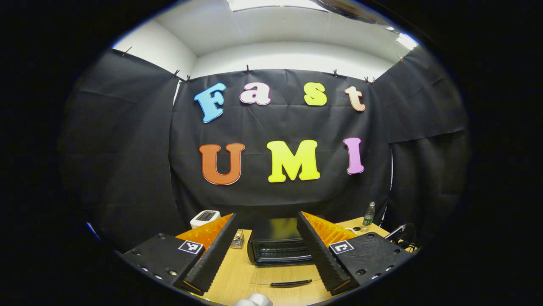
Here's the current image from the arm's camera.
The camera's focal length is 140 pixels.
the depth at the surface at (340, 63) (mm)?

968 millimeters

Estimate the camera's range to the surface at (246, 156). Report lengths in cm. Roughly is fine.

85 centimeters

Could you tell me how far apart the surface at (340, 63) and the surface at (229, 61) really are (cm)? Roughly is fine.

115 centimeters

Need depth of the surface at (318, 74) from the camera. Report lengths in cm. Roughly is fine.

91 centimeters

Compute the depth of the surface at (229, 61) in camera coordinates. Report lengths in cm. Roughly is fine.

96 centimeters

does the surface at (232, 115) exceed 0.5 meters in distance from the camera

yep

